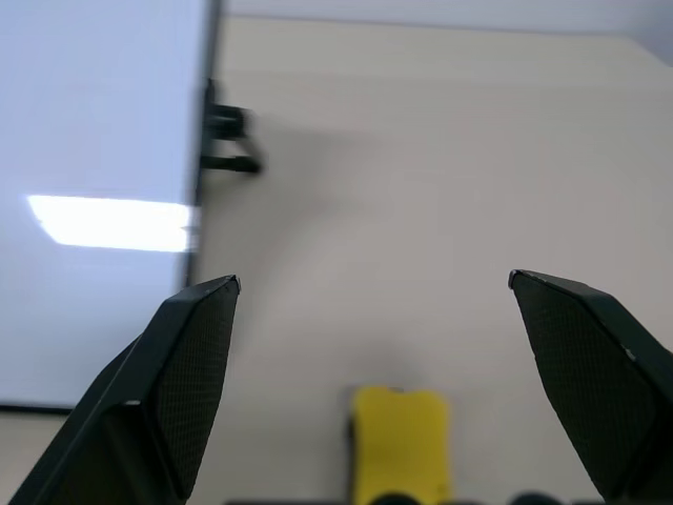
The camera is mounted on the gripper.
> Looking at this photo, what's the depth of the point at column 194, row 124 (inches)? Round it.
~8 in.
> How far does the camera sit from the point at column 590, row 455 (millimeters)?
~72 mm.
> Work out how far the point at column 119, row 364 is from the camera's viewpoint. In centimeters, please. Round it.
~7 cm.
